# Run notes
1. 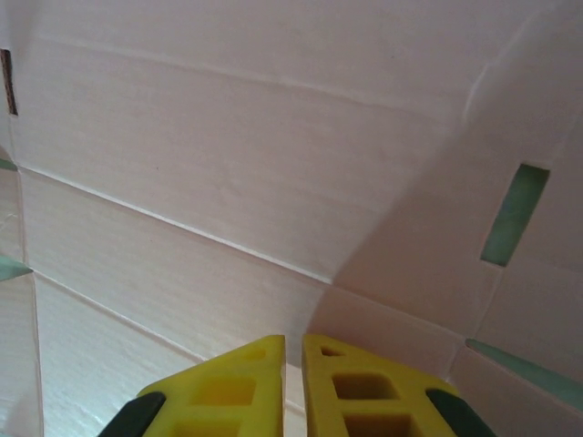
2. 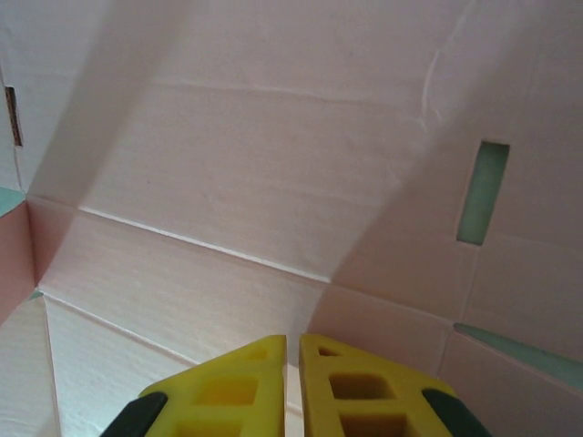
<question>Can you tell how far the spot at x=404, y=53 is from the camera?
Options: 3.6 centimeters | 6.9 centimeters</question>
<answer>6.9 centimeters</answer>
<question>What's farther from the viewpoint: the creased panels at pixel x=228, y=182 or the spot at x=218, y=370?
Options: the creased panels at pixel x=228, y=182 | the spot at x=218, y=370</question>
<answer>the creased panels at pixel x=228, y=182</answer>
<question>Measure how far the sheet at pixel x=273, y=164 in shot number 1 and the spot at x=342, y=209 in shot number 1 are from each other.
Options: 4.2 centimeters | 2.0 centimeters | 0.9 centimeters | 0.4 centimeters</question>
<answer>2.0 centimeters</answer>
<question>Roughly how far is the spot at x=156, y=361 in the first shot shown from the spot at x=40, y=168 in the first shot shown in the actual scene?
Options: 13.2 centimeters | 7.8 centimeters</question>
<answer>7.8 centimeters</answer>
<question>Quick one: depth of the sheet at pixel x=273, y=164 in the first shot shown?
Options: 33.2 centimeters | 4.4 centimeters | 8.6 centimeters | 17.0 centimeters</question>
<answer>8.6 centimeters</answer>
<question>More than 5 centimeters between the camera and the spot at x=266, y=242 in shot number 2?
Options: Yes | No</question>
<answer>Yes</answer>
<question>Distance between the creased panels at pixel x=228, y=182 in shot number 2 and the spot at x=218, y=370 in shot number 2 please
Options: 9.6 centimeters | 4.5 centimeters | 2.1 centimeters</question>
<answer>4.5 centimeters</answer>
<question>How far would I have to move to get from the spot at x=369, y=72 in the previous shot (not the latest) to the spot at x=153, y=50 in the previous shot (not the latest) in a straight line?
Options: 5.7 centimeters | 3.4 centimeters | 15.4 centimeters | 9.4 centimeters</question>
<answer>5.7 centimeters</answer>
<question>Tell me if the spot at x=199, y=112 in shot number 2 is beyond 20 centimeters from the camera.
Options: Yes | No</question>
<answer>No</answer>
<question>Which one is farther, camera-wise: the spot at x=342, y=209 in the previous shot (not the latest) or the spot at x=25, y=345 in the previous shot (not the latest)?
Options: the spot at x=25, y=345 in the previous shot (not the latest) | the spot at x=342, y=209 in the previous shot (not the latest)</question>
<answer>the spot at x=25, y=345 in the previous shot (not the latest)</answer>
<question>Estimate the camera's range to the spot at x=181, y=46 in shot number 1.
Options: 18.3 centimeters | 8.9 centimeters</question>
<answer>8.9 centimeters</answer>
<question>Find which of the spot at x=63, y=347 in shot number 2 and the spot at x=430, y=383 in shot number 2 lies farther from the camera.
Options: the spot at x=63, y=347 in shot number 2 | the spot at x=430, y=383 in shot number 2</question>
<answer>the spot at x=63, y=347 in shot number 2</answer>
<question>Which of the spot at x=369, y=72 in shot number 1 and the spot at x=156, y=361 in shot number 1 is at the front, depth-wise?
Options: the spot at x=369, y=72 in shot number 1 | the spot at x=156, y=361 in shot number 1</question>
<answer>the spot at x=369, y=72 in shot number 1</answer>
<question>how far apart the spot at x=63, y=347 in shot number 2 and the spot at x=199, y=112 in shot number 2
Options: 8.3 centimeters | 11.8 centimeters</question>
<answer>11.8 centimeters</answer>
